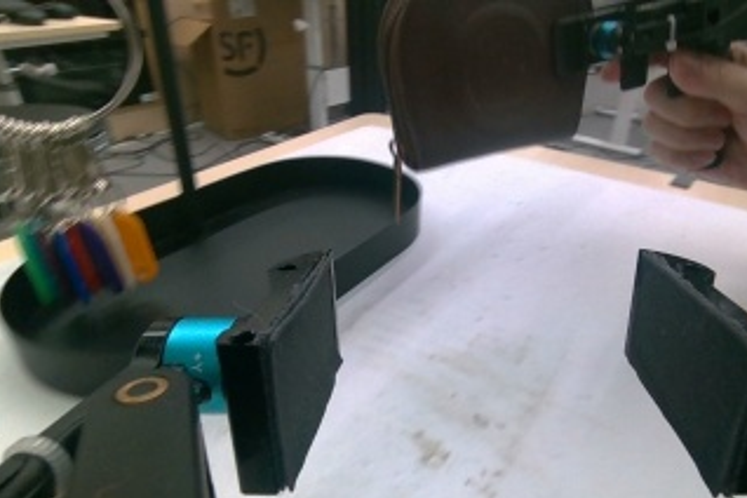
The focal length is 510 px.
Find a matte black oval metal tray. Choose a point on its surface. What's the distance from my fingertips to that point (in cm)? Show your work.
Where the fingertips would meet: pixel (485, 309), depth ≈ 11.2 cm
Matte black oval metal tray: pixel (299, 205), depth ≈ 44.3 cm
Ahead = object depth - fingertip depth = 44.3 - 11.2 = 33.1 cm
Right of the fingertips ≈ -13.0 cm
Down from the fingertips ≈ -7.1 cm
Straight-line distance = √(ahead² + right² + down²) = √(33.1² + (-13.0)² + (-7.1)²) = 36.3 cm
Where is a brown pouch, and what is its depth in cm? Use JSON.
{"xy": [482, 97], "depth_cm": 23.4}
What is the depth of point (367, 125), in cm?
66.1
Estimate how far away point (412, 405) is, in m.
0.254
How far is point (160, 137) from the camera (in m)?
2.418
